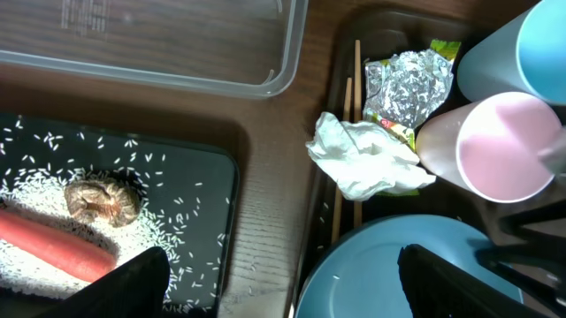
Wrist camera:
What does the white napkin at pixel x=368, y=162 measure across?
1: 6.2 cm 2: 12.9 cm
1
wondering how long the white napkin at pixel x=368, y=162 is
1: 5.8 cm 2: 9.7 cm
2
quick check: the pink cup at pixel x=480, y=142 or the light blue cup at pixel x=516, y=63 closer to cam?
1: the light blue cup 2: the pink cup
1
What's the depth of the white napkin at pixel x=368, y=162 in this frame?
1: 50.1 cm 2: 24.5 cm
2
